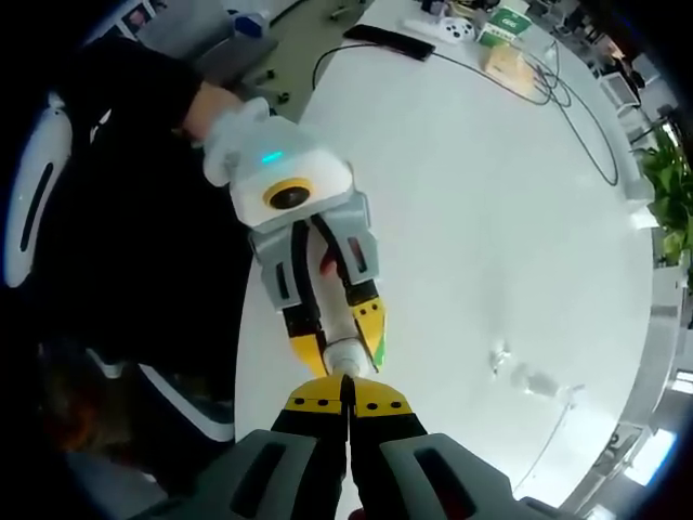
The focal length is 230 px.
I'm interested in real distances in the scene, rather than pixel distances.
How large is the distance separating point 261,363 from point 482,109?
0.48 meters

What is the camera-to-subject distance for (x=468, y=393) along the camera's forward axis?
23.6cm

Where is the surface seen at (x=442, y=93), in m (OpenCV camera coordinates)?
(0.132, -0.269, 0.261)

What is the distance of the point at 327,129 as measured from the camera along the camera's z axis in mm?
248

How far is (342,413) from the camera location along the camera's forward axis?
74 millimetres

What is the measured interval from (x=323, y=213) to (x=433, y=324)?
16.8 cm

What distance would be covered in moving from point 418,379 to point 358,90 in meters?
0.39

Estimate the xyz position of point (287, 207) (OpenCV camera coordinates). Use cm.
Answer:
(-3.9, -3.4, 12.2)

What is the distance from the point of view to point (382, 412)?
0.07 m

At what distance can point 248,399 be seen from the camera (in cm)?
22.4

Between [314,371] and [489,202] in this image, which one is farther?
[489,202]

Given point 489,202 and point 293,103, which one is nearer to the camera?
point 489,202

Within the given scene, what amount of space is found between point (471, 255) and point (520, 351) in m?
0.16

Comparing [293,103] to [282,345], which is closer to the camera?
[282,345]

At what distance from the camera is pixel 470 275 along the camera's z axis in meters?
0.24

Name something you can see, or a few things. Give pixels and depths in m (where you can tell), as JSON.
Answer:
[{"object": "pump bottle", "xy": [343, 355], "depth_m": 0.141}, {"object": "clear cover", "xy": [534, 380]}, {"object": "white table", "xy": [487, 217], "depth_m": 0.250}]

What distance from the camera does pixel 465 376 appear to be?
0.780ft

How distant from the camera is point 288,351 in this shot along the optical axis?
0.23 m
